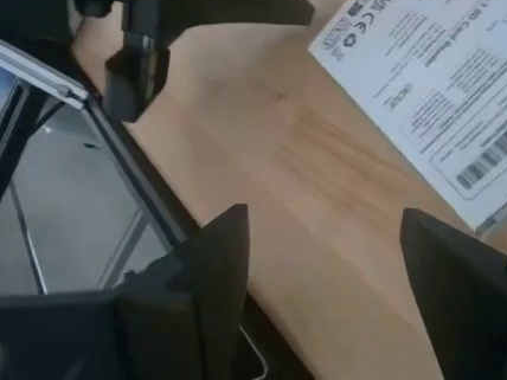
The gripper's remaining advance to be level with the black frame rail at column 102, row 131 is 0.231 m.
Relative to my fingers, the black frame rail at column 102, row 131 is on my left.
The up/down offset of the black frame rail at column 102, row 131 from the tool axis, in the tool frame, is 0.036 m down.
